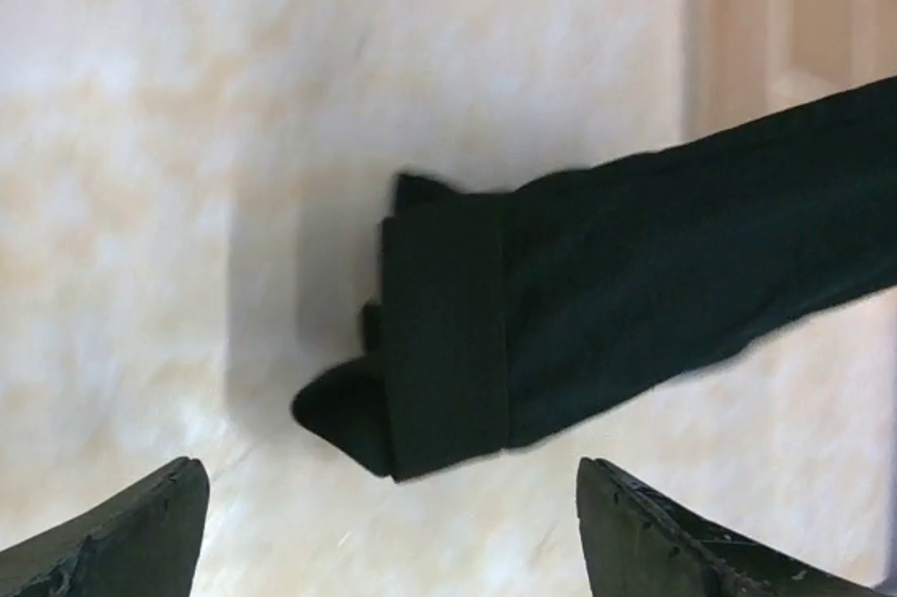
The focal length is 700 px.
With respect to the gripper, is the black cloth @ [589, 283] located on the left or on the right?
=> right
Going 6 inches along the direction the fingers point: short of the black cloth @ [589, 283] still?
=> no
